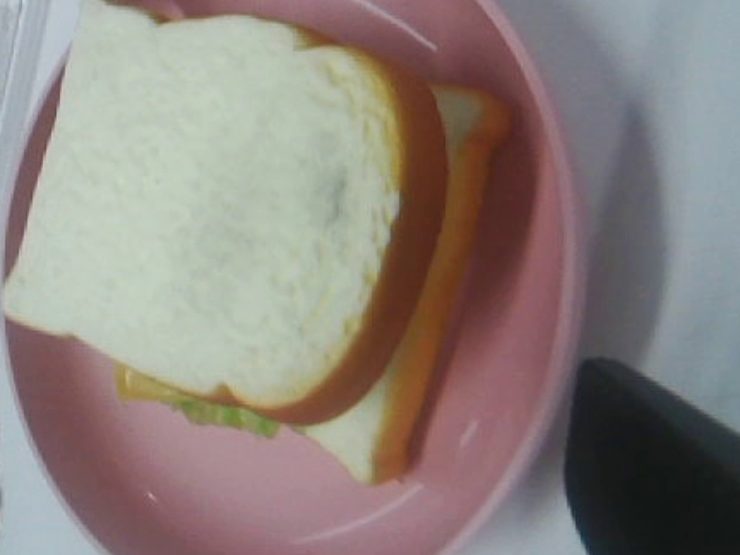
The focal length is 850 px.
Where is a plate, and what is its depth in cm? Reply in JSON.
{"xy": [249, 528], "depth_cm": 26.1}
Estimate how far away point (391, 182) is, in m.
0.191
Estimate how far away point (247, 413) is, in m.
0.239
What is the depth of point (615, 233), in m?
0.216
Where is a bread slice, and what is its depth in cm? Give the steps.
Pixel: (233, 226)
Edges: (184, 392), (287, 24)
Size in the image = √((287 - 184)² + (392 - 24)²) = 382 px
Physical size ≈ 9.6 cm
Distance from the camera = focal length · physical size / size in the image = 850 · 9.6 / 382 = 21.4 cm
